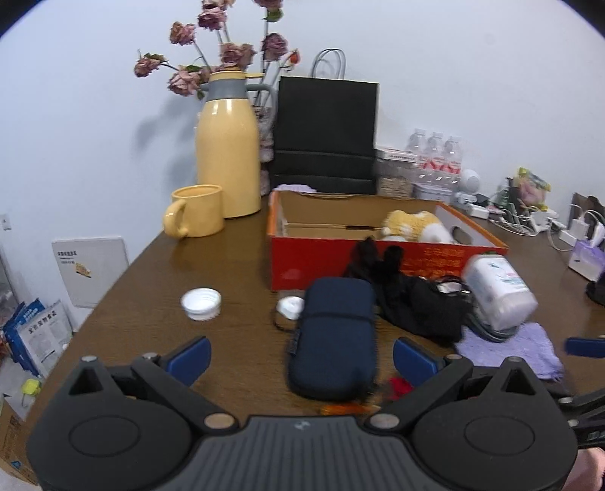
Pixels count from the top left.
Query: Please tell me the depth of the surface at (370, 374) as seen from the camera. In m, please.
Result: 0.199 meters
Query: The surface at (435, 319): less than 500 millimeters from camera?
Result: yes
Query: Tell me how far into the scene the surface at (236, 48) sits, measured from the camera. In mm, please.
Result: 446 millimeters
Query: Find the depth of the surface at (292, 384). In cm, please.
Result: 20.4 centimeters
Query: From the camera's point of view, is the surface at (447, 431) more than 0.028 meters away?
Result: yes
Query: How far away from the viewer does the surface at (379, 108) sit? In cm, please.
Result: 70.2 centimeters
